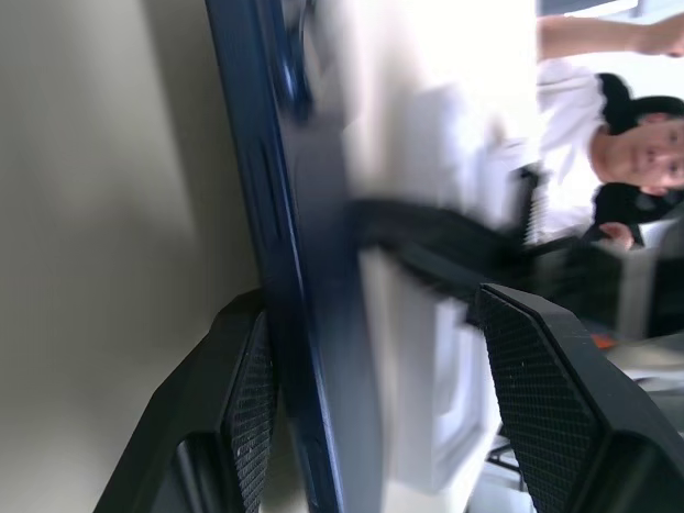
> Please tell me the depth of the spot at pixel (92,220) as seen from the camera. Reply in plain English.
Seen from the camera, the spot at pixel (92,220) lies at a depth of 0.077 m.
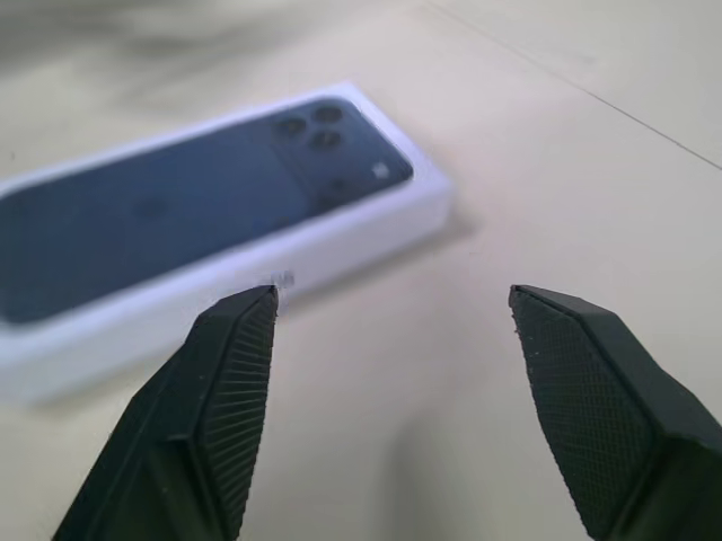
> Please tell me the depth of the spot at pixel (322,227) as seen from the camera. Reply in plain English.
Seen from the camera, the spot at pixel (322,227) lies at a depth of 0.161 m.
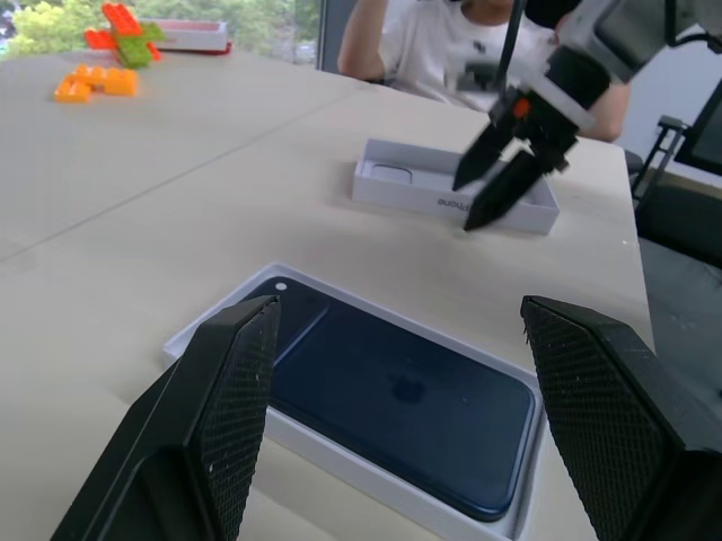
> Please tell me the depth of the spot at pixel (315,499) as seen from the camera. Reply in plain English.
Seen from the camera, the spot at pixel (315,499) lies at a depth of 0.181 m.
